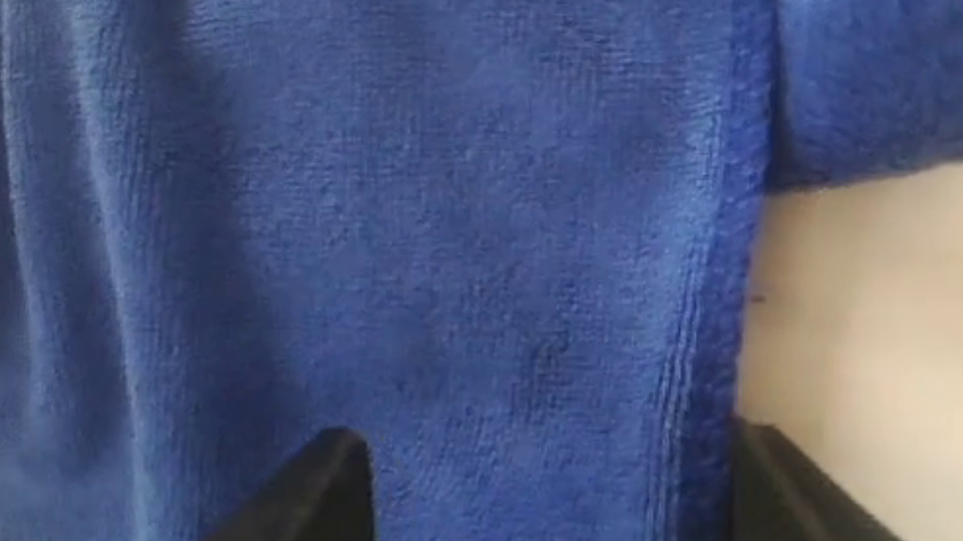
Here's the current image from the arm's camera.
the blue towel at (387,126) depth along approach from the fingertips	1.1 inches
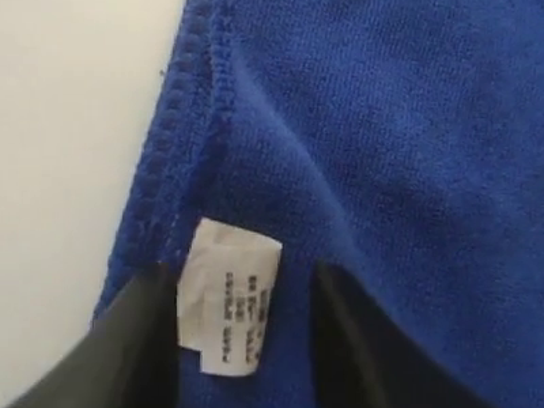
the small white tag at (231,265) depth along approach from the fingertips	0.4 inches
